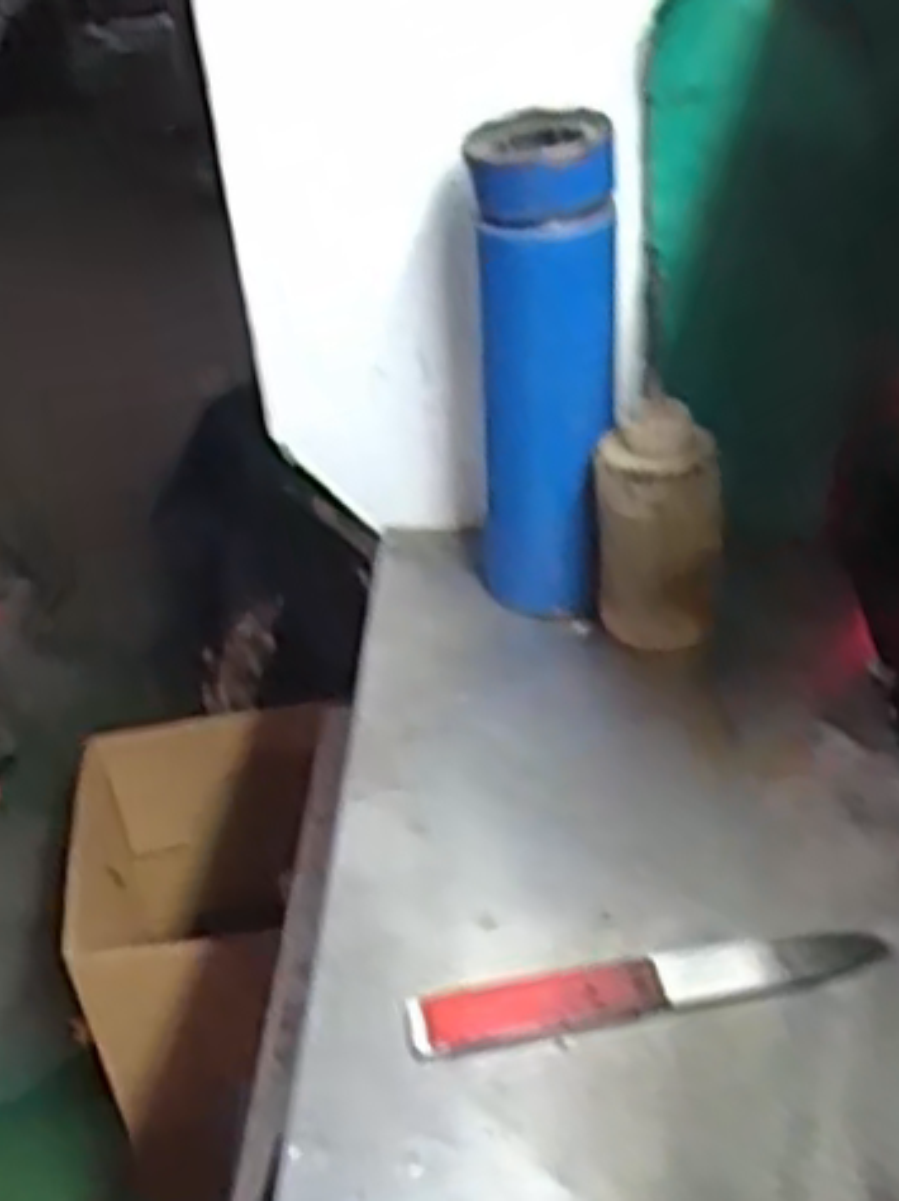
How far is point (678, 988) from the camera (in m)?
0.513
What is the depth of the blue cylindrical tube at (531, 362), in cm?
66.7
